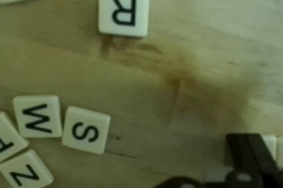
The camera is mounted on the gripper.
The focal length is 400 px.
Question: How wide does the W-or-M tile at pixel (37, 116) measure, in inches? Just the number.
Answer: 0.8

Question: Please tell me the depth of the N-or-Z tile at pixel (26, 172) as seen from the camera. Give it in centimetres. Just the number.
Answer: 18.5

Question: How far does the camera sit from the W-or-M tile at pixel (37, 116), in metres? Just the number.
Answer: 0.171

